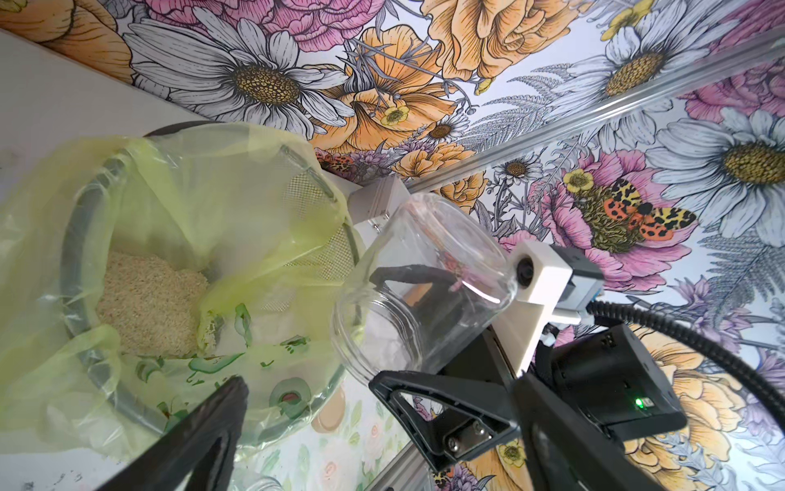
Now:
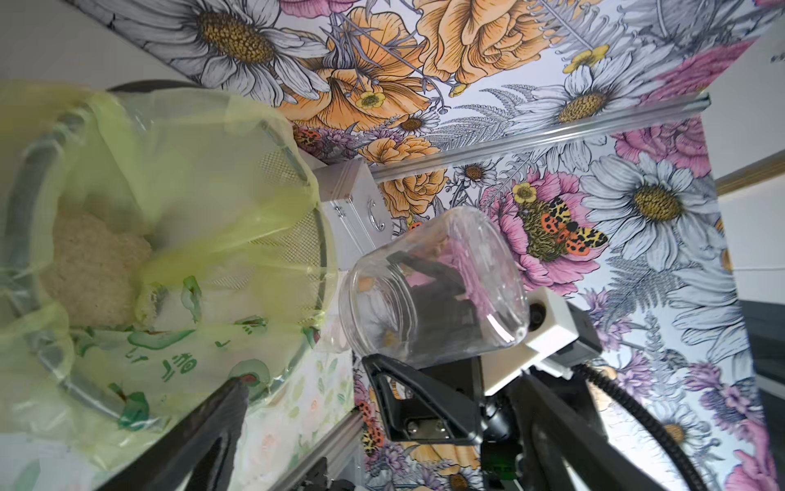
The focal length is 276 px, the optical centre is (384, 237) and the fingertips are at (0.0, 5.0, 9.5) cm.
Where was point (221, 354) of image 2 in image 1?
[266, 374]
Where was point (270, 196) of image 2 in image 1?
[302, 218]
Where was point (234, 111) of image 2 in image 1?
[255, 140]
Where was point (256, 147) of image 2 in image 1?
[282, 172]
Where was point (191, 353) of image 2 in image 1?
[240, 375]
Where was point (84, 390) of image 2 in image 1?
[129, 406]
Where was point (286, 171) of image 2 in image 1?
[313, 191]
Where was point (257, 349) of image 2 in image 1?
[299, 367]
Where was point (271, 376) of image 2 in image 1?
[312, 394]
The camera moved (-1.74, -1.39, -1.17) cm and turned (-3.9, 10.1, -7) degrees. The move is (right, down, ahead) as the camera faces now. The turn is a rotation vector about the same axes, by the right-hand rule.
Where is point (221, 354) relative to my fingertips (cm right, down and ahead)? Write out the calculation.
Same point in image 1: (266, 374)
Lens distortion: small
Without the rotation = (266, 374) rotated by (3.9, -10.1, 7) degrees = (191, 345)
Disparity in x = 191 - 221 = -30 px
Pixels from centre = 191 - 384 = -193 px
Depth = (focal length * move right - pixels from centre * move ahead) / disparity = (276 * (-1.74) - (-193) * (-1.17)) / (-30) = (-480.24 - 225.81) / (-30) = -706.05 / (-30) = 23.5 cm
Right of the camera: about -13.8 cm
Down from the camera: about 9.3 cm
From the fingertips = (right, down, depth) - fingertips = (-13.8, 9.3, 23.5) - (0.0, 5.0, 9.5) = (-13.8, 4.3, 14.0) cm
Is that point where the fingertips would close? no
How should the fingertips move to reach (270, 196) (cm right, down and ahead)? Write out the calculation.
Same point in image 1: (302, 218)
Lens distortion: small
Without the rotation = (302, 218) rotated by (3.9, -10.1, 7) degrees = (249, 183)
Disparity in x = 249 - 270 = -21 px
Pixels from centre = 249 - 384 = -135 px
Depth = (focal length * move right - pixels from centre * move ahead) / disparity = (276 * (-1.74) - (-135) * (-1.17)) / (-21) = (-480.24 - 157.95) / (-21) = -638.19 / (-21) = 30.4 cm
Right of the camera: about -12.6 cm
Down from the camera: about -4.3 cm
From the fingertips = (right, down, depth) - fingertips = (-12.6, -4.3, 30.4) - (0.0, 5.0, 9.5) = (-12.6, -9.3, 20.9) cm
Is that point where the fingertips would close? no
